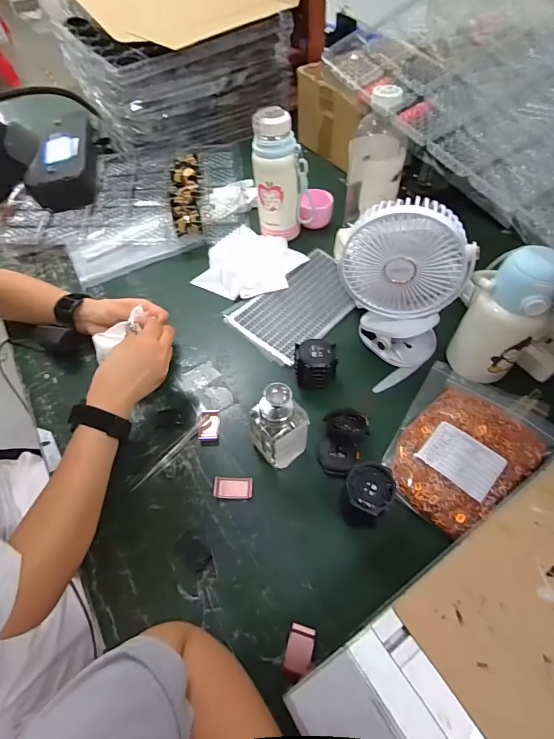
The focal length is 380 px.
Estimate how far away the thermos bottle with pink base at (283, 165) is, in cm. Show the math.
Edge pixels: (275, 105), (289, 241)
Real span ≈ 22.5 cm
Span in pixels = sqrt((289 - 275)^2 + (241 - 105)^2) = 137 px
Depth = focal length * real span / span in pixels = 380 * 22.5 / 137 = 62.4 cm
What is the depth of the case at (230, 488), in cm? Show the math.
Edge pixels: (213, 488), (252, 489)
Real span ≈ 4.6 cm
Span in pixels = sqrt((252 - 213)^2 + (489 - 488)^2) = 39 px
Depth = focal length * real span / span in pixels = 380 * 4.6 / 39 = 44.8 cm
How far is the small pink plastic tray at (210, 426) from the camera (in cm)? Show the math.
Edge pixels: (210, 410), (208, 442)
Real span ≈ 4.1 cm
Span in pixels = sqrt((210 - 208)^2 + (442 - 410)^2) = 32 px
Depth = focal length * real span / span in pixels = 380 * 4.1 / 32 = 48.7 cm
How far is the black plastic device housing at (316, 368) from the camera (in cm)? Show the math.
Edge pixels: (316, 339), (316, 389)
Real span ≈ 6.8 cm
Span in pixels = 389 - 339 = 50 px
Depth = focal length * real span / span in pixels = 380 * 6.8 / 50 = 51.7 cm
